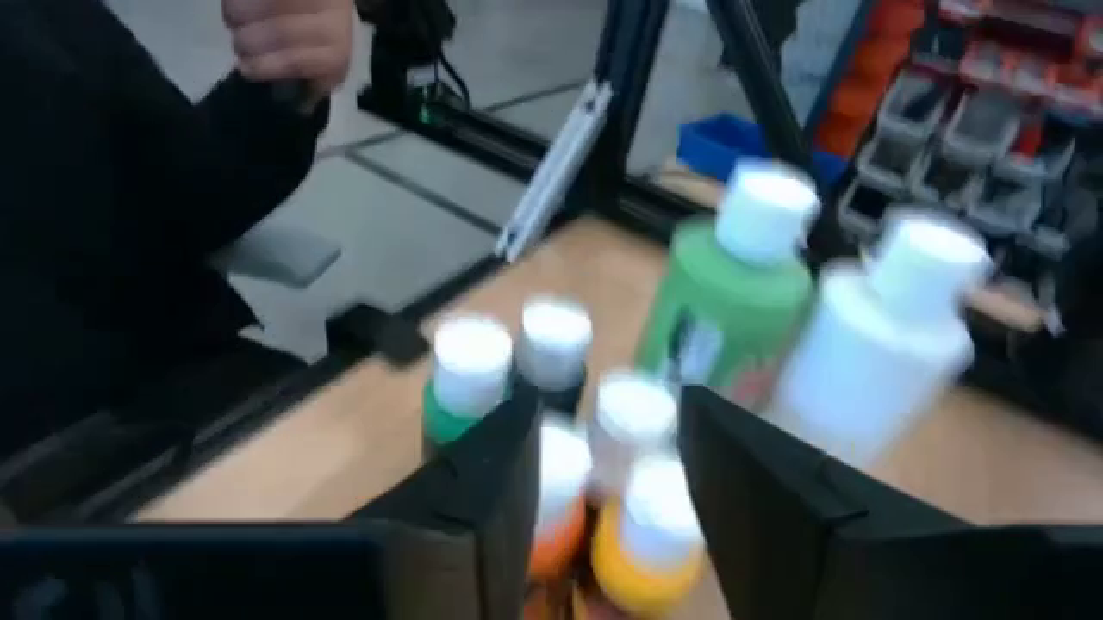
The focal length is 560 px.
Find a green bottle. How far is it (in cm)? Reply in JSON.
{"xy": [733, 298], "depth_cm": 18.0}
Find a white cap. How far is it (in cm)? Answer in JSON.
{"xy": [771, 200], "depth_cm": 17.3}
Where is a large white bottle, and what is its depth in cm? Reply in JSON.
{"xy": [883, 353], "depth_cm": 17.4}
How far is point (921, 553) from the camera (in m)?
0.04
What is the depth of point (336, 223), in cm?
188.6
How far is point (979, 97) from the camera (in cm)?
153.5
